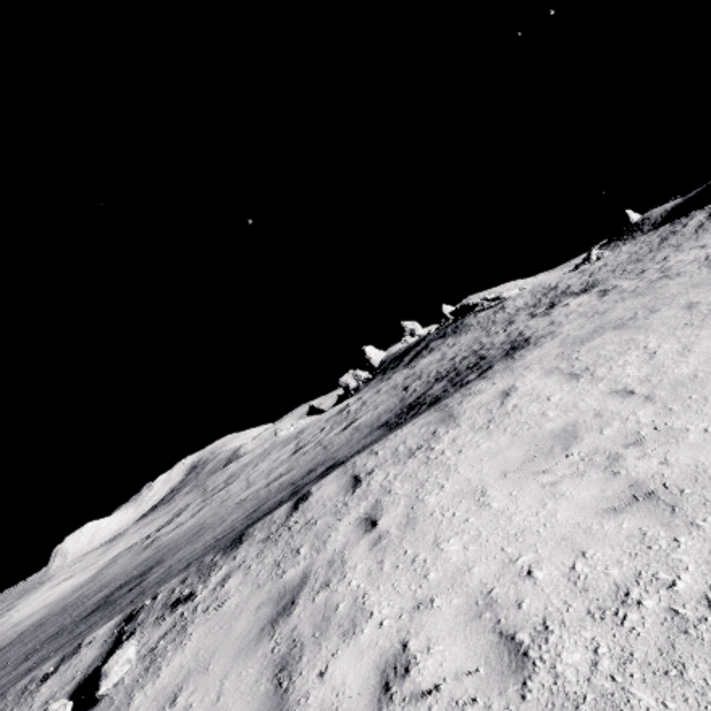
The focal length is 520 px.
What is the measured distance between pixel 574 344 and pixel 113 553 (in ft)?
67.9

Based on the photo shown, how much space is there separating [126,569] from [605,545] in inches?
617

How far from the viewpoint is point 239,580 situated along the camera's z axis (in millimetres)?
6977

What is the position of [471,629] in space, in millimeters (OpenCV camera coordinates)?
(975, 2340, 4343)

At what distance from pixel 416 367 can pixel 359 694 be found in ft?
83.2

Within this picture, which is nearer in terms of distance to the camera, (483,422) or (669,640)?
(669,640)

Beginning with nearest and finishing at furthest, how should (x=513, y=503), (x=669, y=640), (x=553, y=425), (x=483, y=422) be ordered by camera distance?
1. (x=669, y=640)
2. (x=513, y=503)
3. (x=553, y=425)
4. (x=483, y=422)

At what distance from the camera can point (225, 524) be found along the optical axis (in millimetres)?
13320

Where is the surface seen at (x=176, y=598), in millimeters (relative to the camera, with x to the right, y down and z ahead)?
(-2639, 3605, 7422)

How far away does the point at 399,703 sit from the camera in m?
4.00

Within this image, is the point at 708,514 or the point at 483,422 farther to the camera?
the point at 483,422

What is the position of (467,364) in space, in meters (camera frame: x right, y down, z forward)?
(3.93, 0.38, 18.34)

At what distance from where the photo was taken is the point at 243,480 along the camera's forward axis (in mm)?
23234

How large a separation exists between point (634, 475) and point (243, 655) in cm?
462

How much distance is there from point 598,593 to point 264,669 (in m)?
3.28

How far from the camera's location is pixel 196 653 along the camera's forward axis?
592 cm

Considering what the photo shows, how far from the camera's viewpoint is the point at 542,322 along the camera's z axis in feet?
61.2

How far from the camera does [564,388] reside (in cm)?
850

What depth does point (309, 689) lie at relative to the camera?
15.0 ft

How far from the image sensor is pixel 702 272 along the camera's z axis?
13551 millimetres

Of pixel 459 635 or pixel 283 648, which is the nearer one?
pixel 459 635

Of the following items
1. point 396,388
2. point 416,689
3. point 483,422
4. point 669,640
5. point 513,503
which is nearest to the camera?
point 669,640

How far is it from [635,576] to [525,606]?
913 mm
